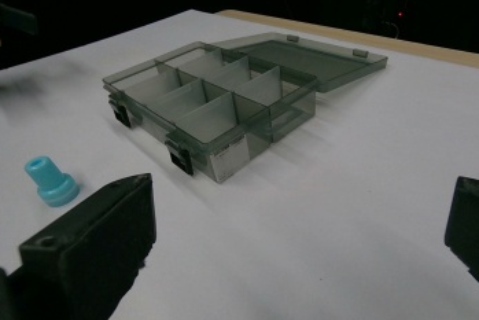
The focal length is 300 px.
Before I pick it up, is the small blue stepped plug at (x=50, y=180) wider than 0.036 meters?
no
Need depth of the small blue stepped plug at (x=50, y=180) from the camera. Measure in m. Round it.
Looks like 0.23 meters.
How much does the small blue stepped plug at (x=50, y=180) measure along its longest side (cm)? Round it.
Somewhere around 4 centimeters.
